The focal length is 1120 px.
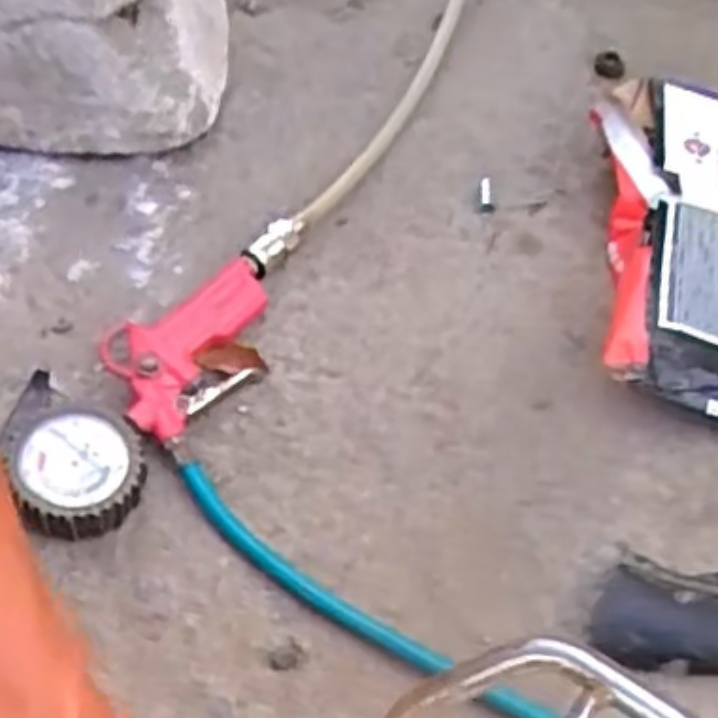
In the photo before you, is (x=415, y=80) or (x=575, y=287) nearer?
(x=575, y=287)

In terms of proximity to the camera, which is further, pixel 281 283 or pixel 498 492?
pixel 281 283

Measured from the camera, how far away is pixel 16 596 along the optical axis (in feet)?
1.13

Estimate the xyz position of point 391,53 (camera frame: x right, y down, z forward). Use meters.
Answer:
(0.023, -0.216, 0.824)

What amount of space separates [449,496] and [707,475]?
0.492 feet

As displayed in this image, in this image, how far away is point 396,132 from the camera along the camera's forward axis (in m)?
0.79

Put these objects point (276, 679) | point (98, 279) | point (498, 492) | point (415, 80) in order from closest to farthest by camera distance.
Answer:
point (276, 679) → point (498, 492) → point (98, 279) → point (415, 80)

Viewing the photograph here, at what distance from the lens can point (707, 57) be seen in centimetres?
86.7

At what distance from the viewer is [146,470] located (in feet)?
2.02

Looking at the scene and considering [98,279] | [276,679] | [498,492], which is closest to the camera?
[276,679]

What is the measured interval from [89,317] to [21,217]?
9.2cm

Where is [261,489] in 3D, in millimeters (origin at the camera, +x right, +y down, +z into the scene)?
(-55, 73, 624)

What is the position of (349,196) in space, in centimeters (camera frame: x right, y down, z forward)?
(-0.6, -10.4, 73.9)

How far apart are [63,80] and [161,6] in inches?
2.95

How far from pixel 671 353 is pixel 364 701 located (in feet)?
0.86

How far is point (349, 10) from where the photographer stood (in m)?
0.86

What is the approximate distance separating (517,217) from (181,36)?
243 mm

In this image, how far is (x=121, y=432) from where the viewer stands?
24.06 inches

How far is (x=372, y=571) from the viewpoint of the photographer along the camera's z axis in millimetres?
598

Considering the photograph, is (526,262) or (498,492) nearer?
(498,492)

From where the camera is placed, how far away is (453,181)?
2.527ft

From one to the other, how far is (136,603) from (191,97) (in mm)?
331

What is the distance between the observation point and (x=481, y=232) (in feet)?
2.42
